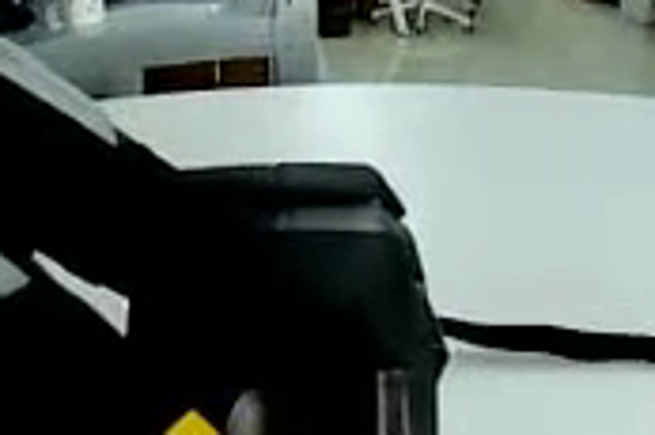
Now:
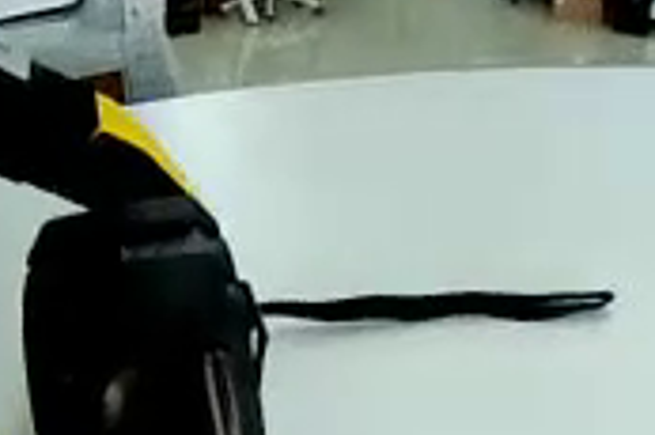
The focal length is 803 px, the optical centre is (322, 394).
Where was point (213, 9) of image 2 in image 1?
[365, 15]
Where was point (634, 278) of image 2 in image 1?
out of view
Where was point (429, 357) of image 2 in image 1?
[592, 401]
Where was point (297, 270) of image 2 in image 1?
[452, 282]
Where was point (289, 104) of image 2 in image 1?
[449, 106]
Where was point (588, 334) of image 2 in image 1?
out of view
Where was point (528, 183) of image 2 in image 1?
out of view
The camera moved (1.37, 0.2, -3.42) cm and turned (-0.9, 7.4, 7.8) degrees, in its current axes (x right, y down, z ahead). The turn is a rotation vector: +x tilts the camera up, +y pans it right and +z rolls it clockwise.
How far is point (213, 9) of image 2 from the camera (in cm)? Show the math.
In image 1: (365, 15)
Lens distortion: too large to triangulate
Depth by eye ≈ 418.3 cm
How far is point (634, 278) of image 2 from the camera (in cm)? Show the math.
In image 1: out of view, so can't triangulate
Depth by eye ≈ 30.3 cm
